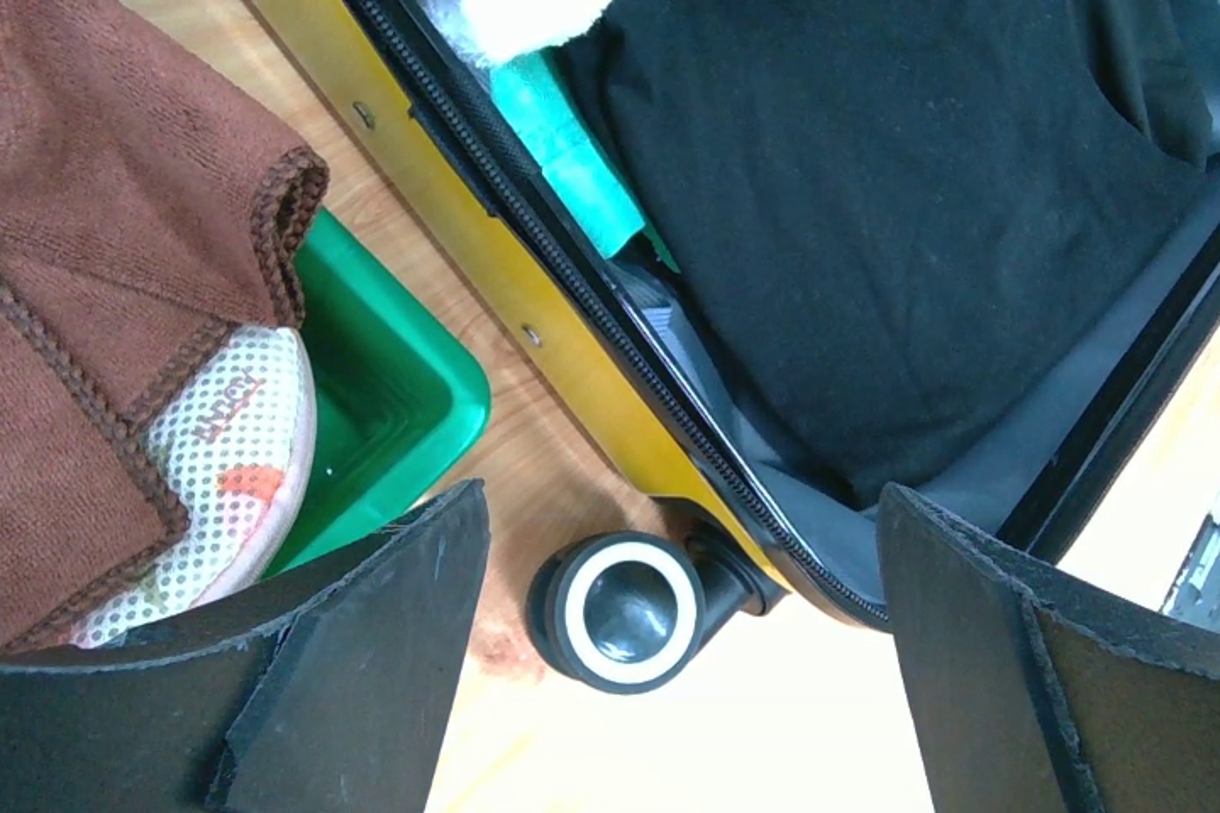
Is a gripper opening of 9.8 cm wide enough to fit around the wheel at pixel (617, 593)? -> yes
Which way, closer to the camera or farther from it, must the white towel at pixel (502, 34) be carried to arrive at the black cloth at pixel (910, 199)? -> farther
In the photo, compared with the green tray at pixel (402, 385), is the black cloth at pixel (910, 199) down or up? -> up
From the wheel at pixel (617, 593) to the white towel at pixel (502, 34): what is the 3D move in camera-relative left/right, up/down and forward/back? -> left by 2 cm; up by 15 cm; back by 8 cm
